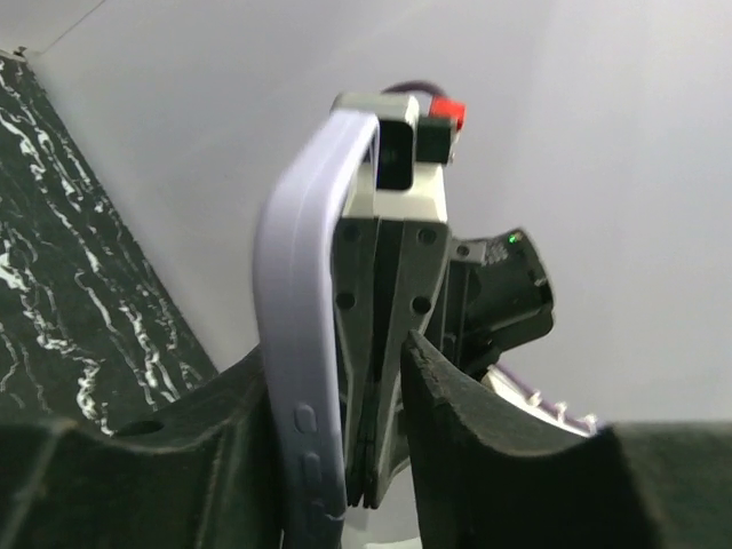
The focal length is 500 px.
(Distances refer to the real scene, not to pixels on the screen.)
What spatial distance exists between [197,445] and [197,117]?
72.5 centimetres

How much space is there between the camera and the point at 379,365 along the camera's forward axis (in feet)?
0.604

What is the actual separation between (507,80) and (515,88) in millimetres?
15

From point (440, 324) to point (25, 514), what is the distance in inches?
7.78

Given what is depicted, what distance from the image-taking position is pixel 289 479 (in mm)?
95

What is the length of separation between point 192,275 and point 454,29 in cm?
50.5

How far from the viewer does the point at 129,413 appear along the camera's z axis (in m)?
0.527

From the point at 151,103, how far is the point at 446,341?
65.3cm

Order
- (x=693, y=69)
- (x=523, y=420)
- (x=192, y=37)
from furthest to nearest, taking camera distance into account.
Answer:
(x=192, y=37) → (x=693, y=69) → (x=523, y=420)

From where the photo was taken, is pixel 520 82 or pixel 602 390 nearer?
pixel 520 82

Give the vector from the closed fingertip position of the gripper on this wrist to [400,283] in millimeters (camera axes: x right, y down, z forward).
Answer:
(20, -16, 58)

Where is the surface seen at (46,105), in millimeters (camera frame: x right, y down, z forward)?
(-440, -232, 667)

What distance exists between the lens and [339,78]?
2.205 ft

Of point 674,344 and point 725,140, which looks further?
point 674,344

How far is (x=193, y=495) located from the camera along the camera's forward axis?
5.6 cm

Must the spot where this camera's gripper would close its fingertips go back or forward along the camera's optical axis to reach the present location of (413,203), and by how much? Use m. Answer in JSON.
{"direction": "forward", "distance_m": 0.090}

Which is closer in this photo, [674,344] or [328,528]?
[328,528]

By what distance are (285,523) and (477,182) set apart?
62.1cm

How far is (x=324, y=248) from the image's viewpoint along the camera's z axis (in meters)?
0.075

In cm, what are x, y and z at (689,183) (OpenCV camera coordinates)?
(41.5, -11.7, 63.7)

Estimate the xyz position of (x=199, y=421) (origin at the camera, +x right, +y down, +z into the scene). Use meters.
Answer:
(-0.027, 0.024, 0.079)

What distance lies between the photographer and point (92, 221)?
24.96 inches

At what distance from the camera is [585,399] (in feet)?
2.357

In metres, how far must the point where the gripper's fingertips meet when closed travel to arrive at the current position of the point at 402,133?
0.115

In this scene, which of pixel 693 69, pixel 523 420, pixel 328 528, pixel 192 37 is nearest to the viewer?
pixel 523 420

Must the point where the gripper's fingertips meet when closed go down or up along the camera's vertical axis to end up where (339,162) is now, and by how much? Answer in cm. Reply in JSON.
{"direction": "up", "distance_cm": 3.9}

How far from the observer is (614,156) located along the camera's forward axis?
64.1cm
